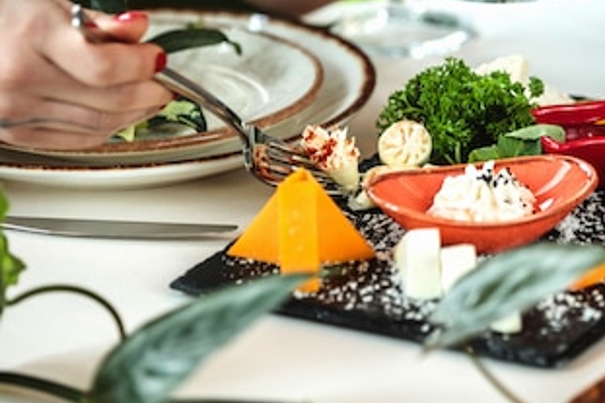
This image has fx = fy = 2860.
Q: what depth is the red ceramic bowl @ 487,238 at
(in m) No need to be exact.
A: 1.12 metres.
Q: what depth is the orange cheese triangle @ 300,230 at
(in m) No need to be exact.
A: 1.13 metres.
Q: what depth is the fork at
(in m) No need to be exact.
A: 1.23 metres.
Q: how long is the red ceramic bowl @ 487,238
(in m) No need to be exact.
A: 0.09 metres.
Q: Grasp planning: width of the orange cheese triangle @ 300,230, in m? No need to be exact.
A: 0.05 metres.
